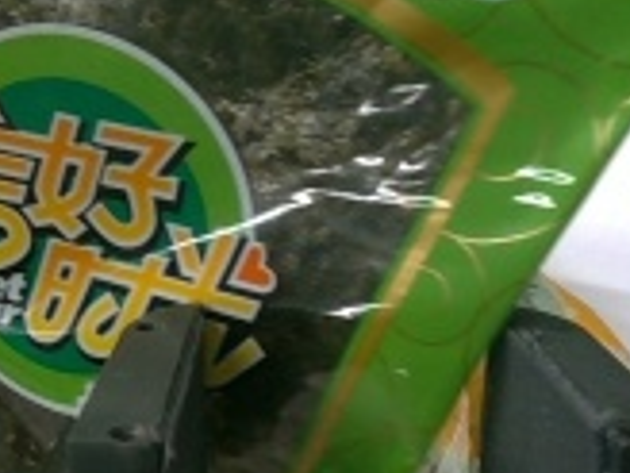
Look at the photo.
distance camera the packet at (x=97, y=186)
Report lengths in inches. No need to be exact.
4 inches from the camera.
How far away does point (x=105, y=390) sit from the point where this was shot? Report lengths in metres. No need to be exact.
Maybe 0.07 metres.
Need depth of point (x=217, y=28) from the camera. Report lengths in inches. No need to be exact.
4 inches.
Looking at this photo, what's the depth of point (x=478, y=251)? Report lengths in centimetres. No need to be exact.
Roughly 11 centimetres.
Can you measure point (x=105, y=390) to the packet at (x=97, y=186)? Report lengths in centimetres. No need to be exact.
4 centimetres
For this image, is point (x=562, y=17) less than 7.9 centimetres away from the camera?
No
